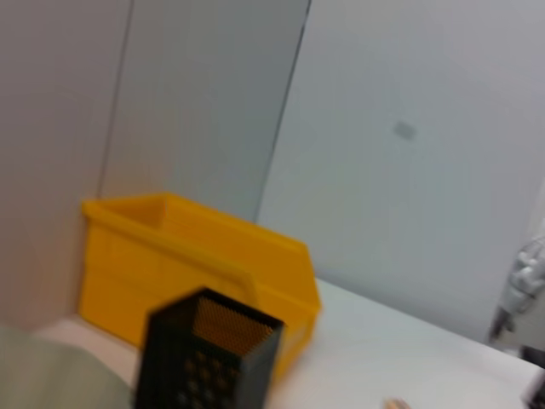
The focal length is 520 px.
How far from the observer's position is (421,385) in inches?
22.64

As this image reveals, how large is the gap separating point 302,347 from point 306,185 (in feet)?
1.262

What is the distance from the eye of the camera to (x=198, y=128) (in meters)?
0.636

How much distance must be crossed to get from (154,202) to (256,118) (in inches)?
10.17

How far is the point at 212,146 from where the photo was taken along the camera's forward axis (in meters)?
0.682

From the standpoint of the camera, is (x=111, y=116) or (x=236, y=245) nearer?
(x=111, y=116)

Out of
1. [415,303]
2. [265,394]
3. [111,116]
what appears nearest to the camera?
[265,394]

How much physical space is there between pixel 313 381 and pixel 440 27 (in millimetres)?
540

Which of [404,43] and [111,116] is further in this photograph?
[404,43]

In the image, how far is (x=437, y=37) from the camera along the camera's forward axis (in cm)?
76.8

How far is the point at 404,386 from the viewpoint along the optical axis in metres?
0.563

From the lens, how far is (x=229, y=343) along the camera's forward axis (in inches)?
15.25

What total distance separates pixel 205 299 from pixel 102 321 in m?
0.169

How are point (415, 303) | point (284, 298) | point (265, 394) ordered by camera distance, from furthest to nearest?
point (415, 303) → point (284, 298) → point (265, 394)

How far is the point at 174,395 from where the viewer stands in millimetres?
331

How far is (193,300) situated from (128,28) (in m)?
0.259

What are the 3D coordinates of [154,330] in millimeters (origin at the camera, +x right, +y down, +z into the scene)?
(-71, 78, 330)

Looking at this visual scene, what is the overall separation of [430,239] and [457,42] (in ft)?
0.969

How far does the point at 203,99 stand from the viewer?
626 mm

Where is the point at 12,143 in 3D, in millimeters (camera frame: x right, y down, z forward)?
(-195, -49, 401)

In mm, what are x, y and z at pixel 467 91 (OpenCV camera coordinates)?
(292, -169, 764)

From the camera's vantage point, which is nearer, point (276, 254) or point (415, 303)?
point (276, 254)

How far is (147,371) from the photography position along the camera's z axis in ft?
1.105
